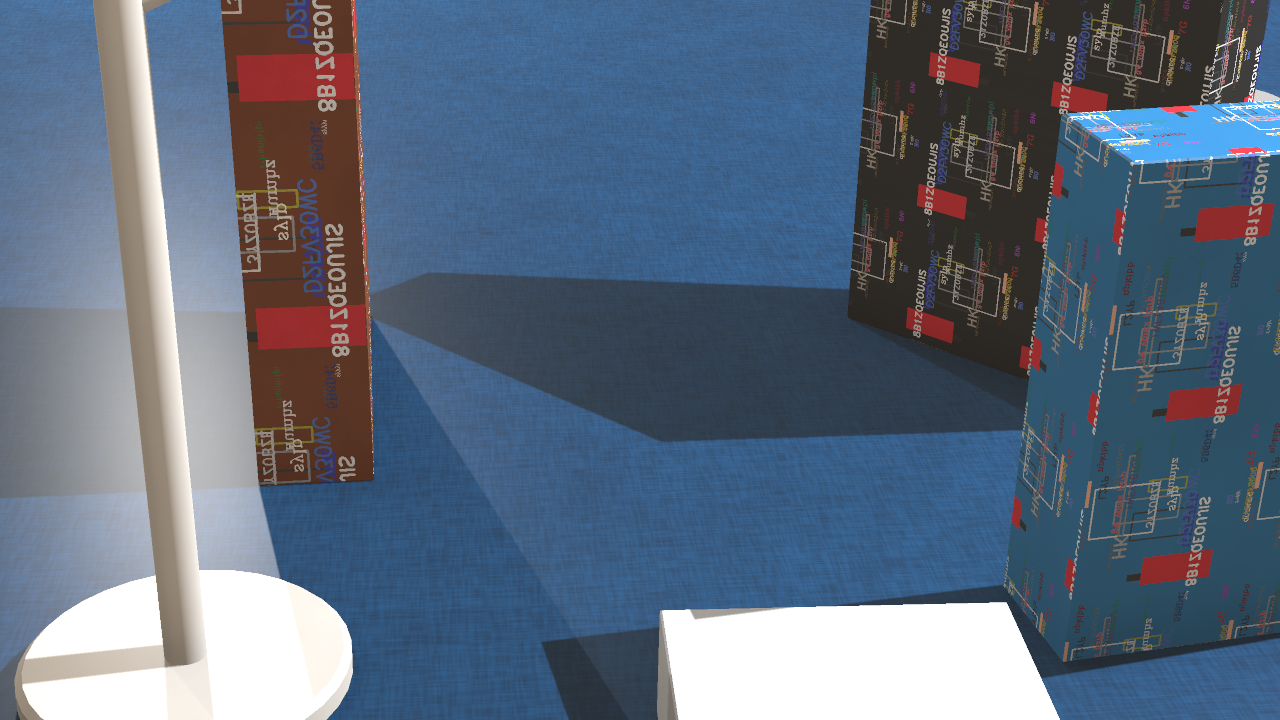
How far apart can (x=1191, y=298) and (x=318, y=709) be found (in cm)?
36.4

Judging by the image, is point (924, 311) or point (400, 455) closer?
point (400, 455)

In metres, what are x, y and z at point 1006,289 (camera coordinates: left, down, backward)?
(-0.195, -0.038, -0.988)

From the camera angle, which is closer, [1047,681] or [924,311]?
[1047,681]

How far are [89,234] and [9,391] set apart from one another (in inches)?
8.68

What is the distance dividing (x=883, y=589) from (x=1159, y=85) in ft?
0.938

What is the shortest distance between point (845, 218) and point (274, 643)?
0.588 m

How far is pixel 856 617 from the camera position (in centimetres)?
70.0

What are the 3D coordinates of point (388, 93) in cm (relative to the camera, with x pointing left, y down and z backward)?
(19.5, -20.6, -143.5)

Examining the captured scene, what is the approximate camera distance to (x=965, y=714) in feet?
2.121

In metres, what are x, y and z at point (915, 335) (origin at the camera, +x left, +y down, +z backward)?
(-0.154, -0.014, -1.038)

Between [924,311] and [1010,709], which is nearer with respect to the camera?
[1010,709]

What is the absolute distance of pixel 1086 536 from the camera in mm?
734

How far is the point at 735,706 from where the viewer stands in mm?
648

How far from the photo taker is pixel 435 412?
950 mm

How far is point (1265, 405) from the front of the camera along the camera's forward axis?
72.8 centimetres

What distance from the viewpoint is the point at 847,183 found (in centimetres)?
127.2

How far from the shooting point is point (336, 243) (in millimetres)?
830

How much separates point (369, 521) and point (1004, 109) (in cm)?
38.6

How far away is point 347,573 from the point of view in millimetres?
810

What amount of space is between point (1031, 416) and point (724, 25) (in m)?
0.926

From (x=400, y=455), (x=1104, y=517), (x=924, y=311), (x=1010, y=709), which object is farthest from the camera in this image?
(x=924, y=311)

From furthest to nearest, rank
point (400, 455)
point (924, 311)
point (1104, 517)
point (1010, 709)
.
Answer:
point (924, 311) → point (400, 455) → point (1104, 517) → point (1010, 709)
